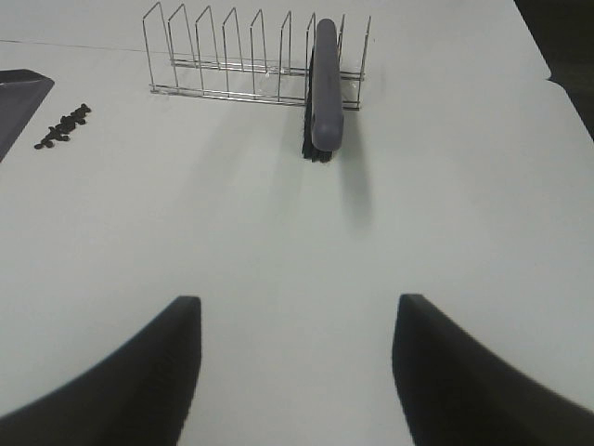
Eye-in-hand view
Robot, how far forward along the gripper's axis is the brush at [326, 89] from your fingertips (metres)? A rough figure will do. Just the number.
0.33
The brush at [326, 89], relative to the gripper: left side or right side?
right
